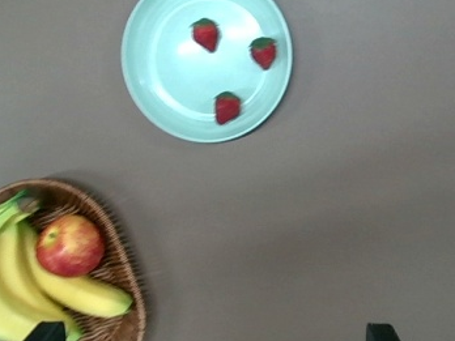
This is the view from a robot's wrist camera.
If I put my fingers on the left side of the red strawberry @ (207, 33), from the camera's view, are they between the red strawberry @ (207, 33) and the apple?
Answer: yes
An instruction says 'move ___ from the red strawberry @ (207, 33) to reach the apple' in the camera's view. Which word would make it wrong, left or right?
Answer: right
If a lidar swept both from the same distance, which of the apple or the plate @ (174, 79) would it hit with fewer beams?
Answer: the apple
